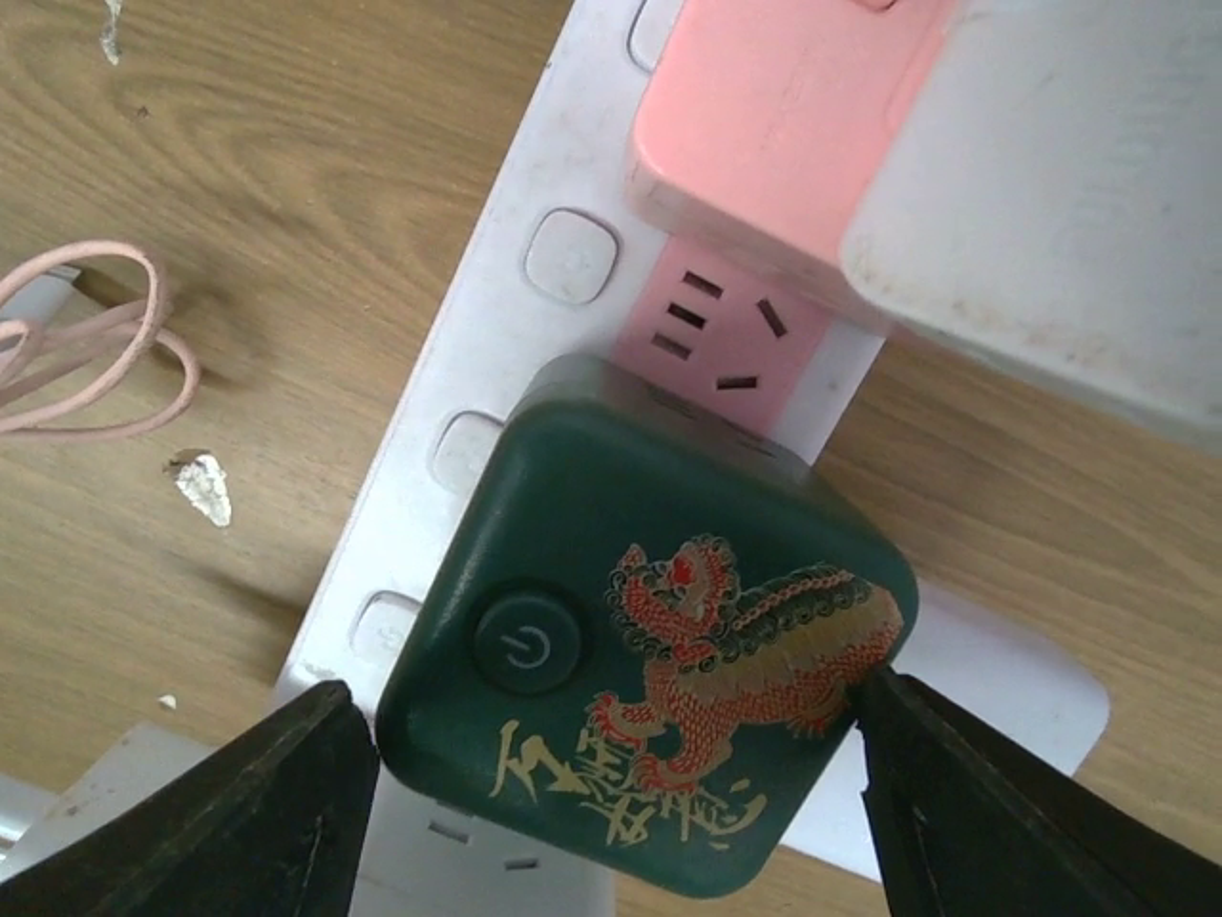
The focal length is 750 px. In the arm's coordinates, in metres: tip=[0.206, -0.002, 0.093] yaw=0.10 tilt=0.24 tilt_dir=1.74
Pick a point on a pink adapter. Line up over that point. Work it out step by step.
Pink adapter: at (764, 134)
Going straight down, the gripper lands at: (617, 718)
Offset right in the picture ≈ 0.015 m
Offset up in the picture ≈ 0.068 m
Picture right, in the arm's axes = (cos(yaw), sin(yaw)) = (cos(0.10), sin(0.10)) = (0.995, 0.100)
Picture up, in the arm's axes = (-sin(yaw), cos(yaw)) = (-0.100, 0.995)
Move = offset right · picture right + offset up · picture up = 0.015 · (0.995, 0.100) + 0.068 · (-0.100, 0.995) = (0.008, 0.069) m
New position = tip + move = (0.206, -0.002) + (0.008, 0.069) = (0.214, 0.067) m
Length of the move = √(0.008² + 0.069²) = 0.069 m
Lined up already (within 0.02 m)? 0.069 ≥ 0.02, so no
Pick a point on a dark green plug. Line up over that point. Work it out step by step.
Dark green plug: at (650, 652)
Going straight down, the gripper lands at: (617, 718)
Offset right in the picture ≈ 0.004 m
Offset up in the picture ≈ 0.011 m
Picture right, in the arm's axes = (cos(yaw), sin(yaw)) = (cos(0.10), sin(0.10)) = (0.995, 0.100)
Picture up, in the arm's axes = (-sin(yaw), cos(yaw)) = (-0.100, 0.995)
Move = offset right · picture right + offset up · picture up = 0.004 · (0.995, 0.100) + 0.011 · (-0.100, 0.995) = (0.003, 0.011) m
New position = tip + move = (0.206, -0.002) + (0.003, 0.011) = (0.209, 0.009) m
Length of the move = √(0.003² + 0.011²) = 0.011 m
Lined up already (within 0.02 m)? 0.011 < 0.02, so yes
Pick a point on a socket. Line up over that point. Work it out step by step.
Socket: at (501, 365)
Going straight down, the gripper lands at: (617, 718)
Offset right in the picture ≈ -0.022 m
Offset up in the picture ≈ 0.040 m
Picture right, in the arm's axes = (cos(yaw), sin(yaw)) = (cos(0.10), sin(0.10)) = (0.995, 0.100)
Picture up, in the arm's axes = (-sin(yaw), cos(yaw)) = (-0.100, 0.995)
Move = offset right · picture right + offset up · picture up = -0.022 · (0.995, 0.100) + 0.040 · (-0.100, 0.995) = (-0.026, 0.038) m
New position = tip + move = (0.206, -0.002) + (-0.026, 0.038) = (0.180, 0.036) m
Length of the move = √((-0.026)² + 0.038²) = 0.046 m
Lined up already (within 0.02 m)? 0.046 ≥ 0.02, so no
